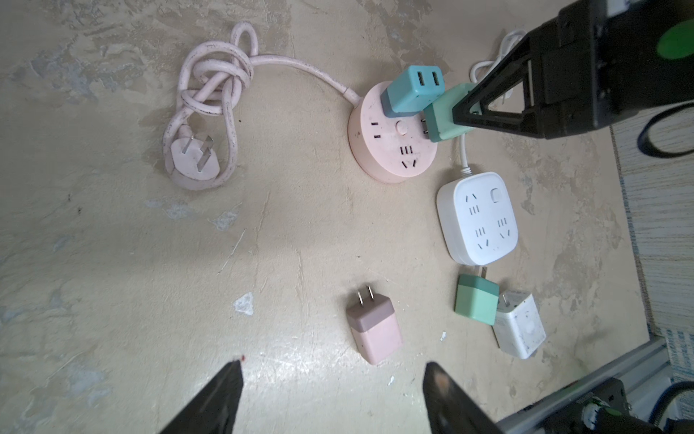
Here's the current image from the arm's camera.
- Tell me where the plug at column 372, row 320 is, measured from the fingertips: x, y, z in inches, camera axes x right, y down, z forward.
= (1.4, 1.7, 5.0)
